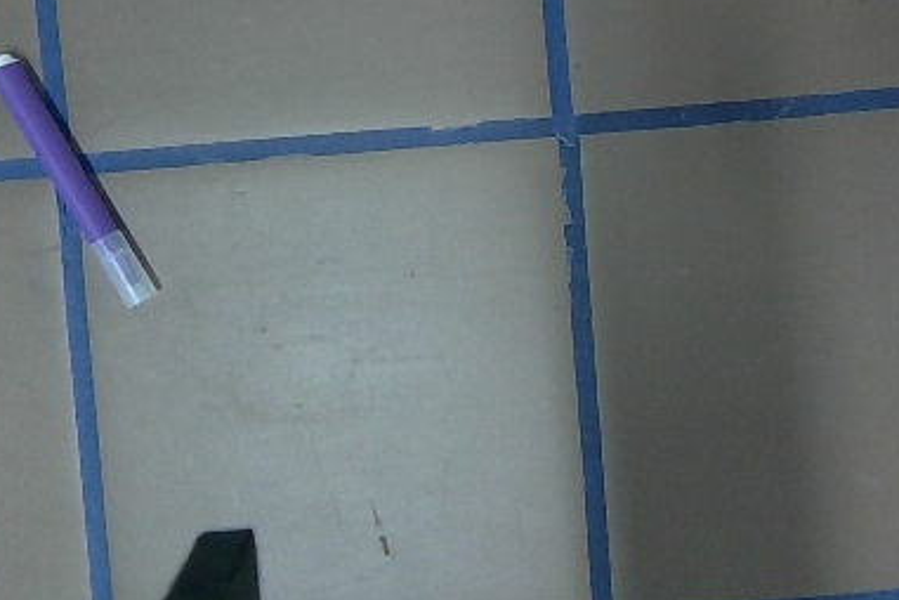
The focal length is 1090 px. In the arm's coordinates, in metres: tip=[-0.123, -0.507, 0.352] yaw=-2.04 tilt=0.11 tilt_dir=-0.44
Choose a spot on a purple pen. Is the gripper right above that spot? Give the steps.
Purple pen: at (67, 178)
Where the gripper would land: (538, 274)
Offset right in the image ≈ -0.223 m
Offset up in the image ≈ 0.052 m
Image right, in the arm's axes = (cos(yaw), sin(yaw)) = (cos(-2.04), sin(-2.04)) = (-0.452, -0.892)
Image up, in the arm's axes = (-sin(yaw), cos(yaw)) = (0.892, -0.452)
Move = offset right · image right + offset up · image up = -0.223 · (-0.452, -0.892) + 0.052 · (0.892, -0.452) = (0.147, 0.175) m
Goal = tip + move = (-0.123, -0.507) + (0.147, 0.175) = (0.024, -0.332) m
Length of the move = √(0.147² + 0.175²) = 0.229 m
Lined up (within 0.02 m)? 0.229 ≥ 0.02, so no
